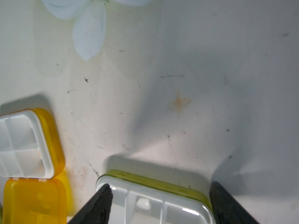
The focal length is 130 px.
Prompt: My hand camera: how far up or down to the open yellow-green pillbox @ 151,206 from my aim? Tell me briefly.
Response: Target offset 2.3 centimeters down.

